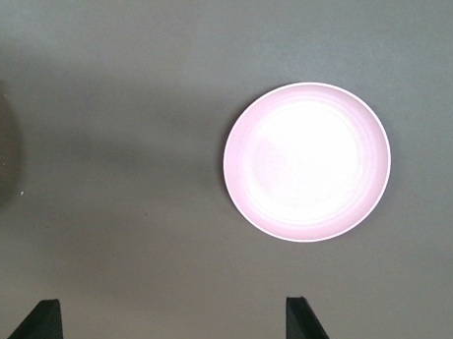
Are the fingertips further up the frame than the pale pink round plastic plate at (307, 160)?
no
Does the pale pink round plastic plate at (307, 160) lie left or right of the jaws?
right
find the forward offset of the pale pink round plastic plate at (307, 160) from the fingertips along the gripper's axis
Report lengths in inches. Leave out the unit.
12.3
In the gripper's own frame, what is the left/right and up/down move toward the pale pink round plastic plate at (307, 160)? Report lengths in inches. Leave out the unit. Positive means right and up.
(5.8, 1.2)
